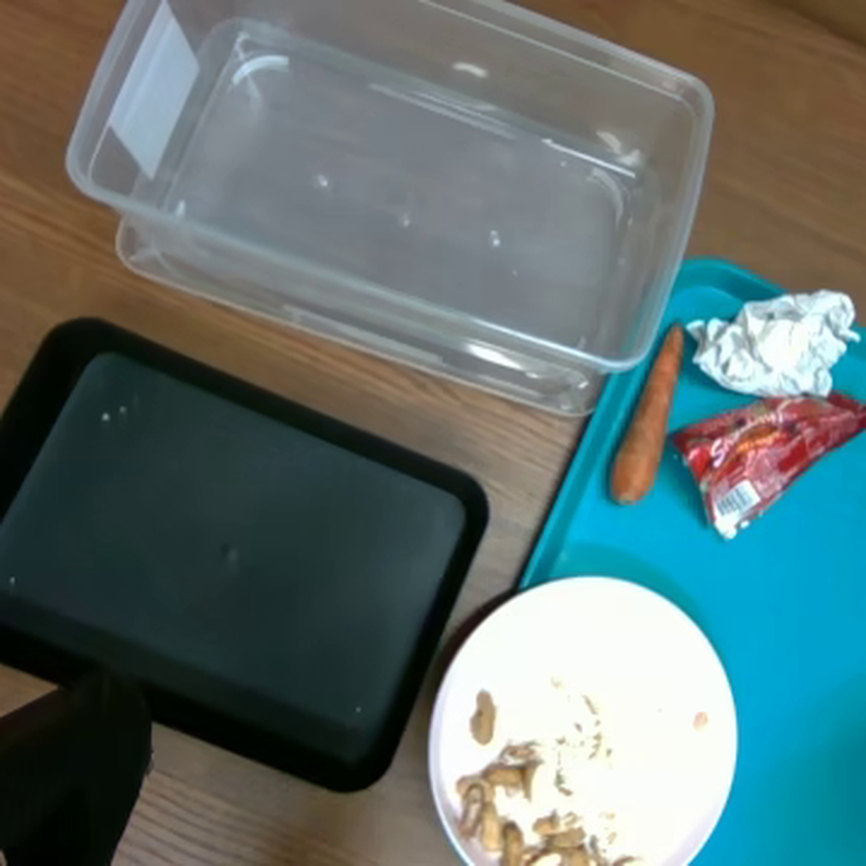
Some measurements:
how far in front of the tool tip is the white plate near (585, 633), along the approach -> Roughly 306 mm ahead of the tips.
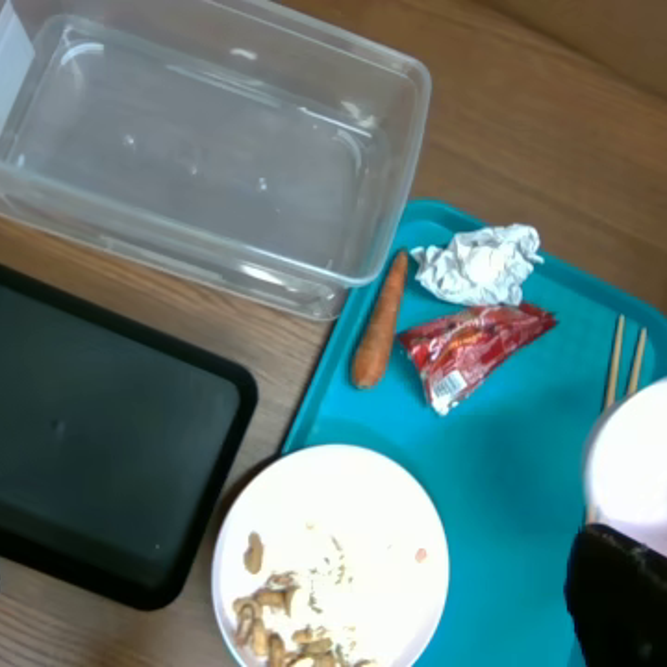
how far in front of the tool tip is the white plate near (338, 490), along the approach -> Roughly 306 mm ahead of the tips.
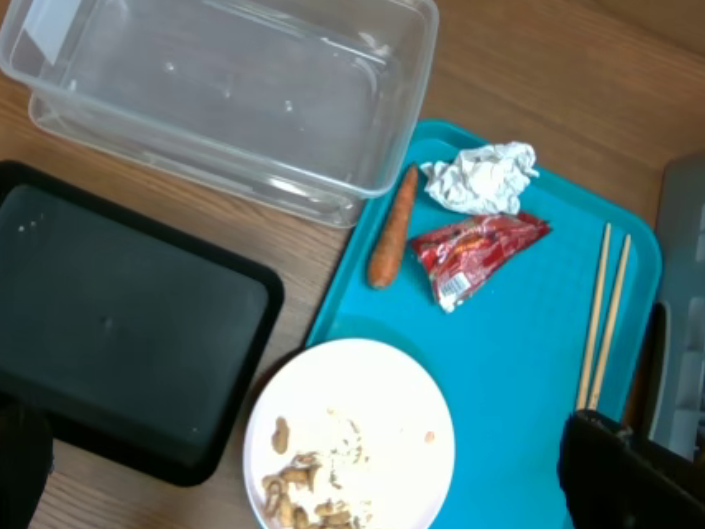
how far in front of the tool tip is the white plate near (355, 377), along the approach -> Roughly 306 mm ahead of the tips.
